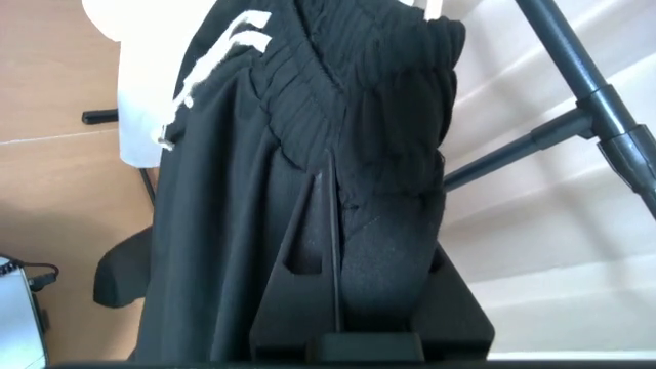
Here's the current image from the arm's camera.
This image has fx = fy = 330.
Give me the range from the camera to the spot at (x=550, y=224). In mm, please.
Looks like 765 millimetres.

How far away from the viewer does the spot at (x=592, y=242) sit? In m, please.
0.722 metres.

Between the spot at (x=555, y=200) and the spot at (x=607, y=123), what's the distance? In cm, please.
They're about 50.3 centimetres apart.

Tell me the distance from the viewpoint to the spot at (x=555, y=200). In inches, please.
Approximately 29.5 inches.

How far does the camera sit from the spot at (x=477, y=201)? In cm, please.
The depth is 85.9 centimetres.

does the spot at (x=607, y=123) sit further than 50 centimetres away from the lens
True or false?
false

